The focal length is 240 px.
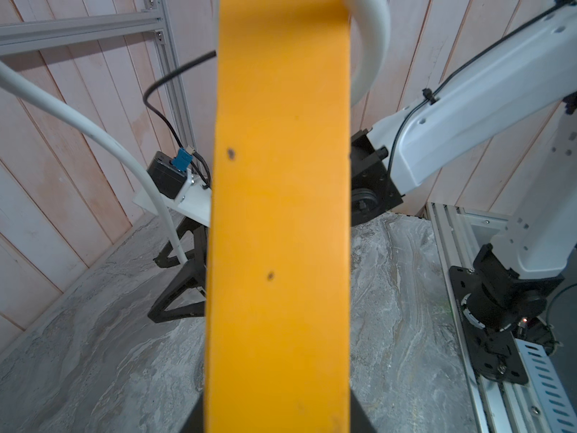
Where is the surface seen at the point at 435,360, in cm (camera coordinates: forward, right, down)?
(39.3, 23.0, 21.3)

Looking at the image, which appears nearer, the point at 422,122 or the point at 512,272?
the point at 422,122

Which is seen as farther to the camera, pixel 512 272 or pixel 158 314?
pixel 512 272

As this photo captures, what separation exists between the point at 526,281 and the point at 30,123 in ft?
2.551

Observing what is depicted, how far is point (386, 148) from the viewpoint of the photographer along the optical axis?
0.240 meters

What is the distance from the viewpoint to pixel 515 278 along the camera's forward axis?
1.150 feet

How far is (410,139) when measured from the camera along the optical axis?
0.750ft

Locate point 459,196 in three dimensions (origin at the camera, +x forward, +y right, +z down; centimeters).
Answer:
(66.0, 44.3, -4.9)

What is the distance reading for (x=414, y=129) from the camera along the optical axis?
0.756 feet

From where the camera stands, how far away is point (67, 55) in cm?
41.3

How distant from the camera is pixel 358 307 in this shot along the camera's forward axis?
1.486 feet

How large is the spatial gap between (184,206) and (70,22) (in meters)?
0.436

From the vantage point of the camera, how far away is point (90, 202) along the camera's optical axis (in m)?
0.484

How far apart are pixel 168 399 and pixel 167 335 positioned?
0.094m

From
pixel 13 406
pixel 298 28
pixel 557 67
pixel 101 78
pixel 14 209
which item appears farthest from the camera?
pixel 101 78

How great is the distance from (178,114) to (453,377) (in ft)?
2.636

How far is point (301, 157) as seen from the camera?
2.10 inches

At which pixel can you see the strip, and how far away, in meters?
(280, 224), 0.052 meters
